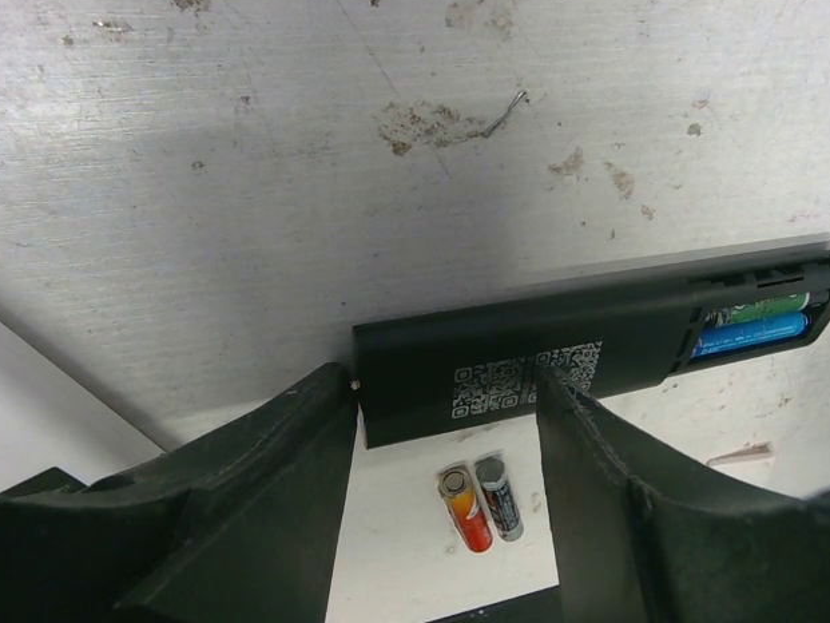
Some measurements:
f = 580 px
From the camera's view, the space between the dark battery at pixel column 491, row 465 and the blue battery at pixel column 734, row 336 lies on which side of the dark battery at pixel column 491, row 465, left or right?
Right

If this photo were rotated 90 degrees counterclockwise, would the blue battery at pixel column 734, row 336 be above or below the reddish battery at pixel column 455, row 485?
Above

